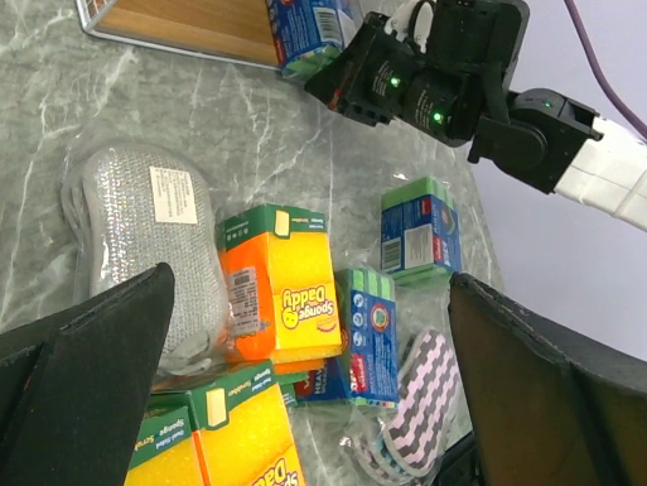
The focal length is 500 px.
Estimate the distance between the camera and the surface at (304, 289).
=> The surface at (304, 289) sits about 15.7 inches away.
How far into the scene is the surface at (327, 456), counting from the camera?
=> Its depth is about 18.1 inches.
Is the surface at (295, 72) less than 50 inches from the camera? Write 1 for yes and 0 for no.
=> 1
The surface at (371, 27) is less than 30 inches from camera, true? Write 1 for yes and 0 for no.
=> 1
depth of the surface at (594, 125)
=> Depth: 14.5 inches.
i need the depth for the surface at (510, 57)
=> Roughly 14.5 inches.
I want to know how far the surface at (78, 333) is from the camera.
=> It's 3.8 inches away.
